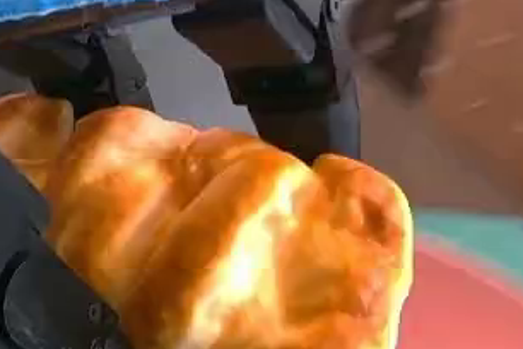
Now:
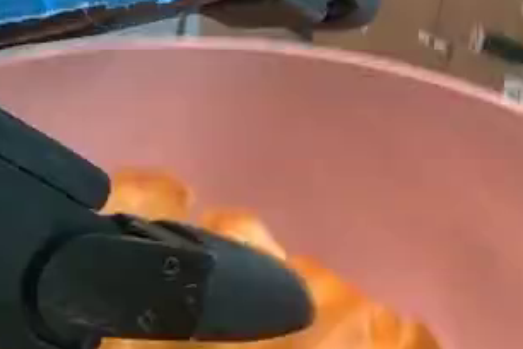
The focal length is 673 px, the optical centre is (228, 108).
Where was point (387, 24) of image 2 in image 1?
[496, 106]
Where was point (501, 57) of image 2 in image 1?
out of view
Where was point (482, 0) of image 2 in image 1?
out of view
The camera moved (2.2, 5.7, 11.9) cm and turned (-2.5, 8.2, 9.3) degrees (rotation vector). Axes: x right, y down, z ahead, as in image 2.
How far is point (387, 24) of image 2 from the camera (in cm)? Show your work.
Same point in image 1: (496, 106)
Lens distortion: small
With the camera's turn undone = (496, 106) rotated by (2.5, -8.2, -9.3) degrees = (385, 44)
Shift in y = 44 - 24 = 20 px
Pixels from centre = 44 - 108 = -64 px
Depth = (focal length * move down - pixels from centre * move ahead) / shift = (673 * 5.7 - (-64) * 11.9) / 20 = (3836.1 - (-761.6)) / 20 = 4597.7 / 20 = 229.9 cm
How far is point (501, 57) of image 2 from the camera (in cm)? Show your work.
Same point in image 1: out of view, so can't triangulate
Estimated depth: about 187.2 cm
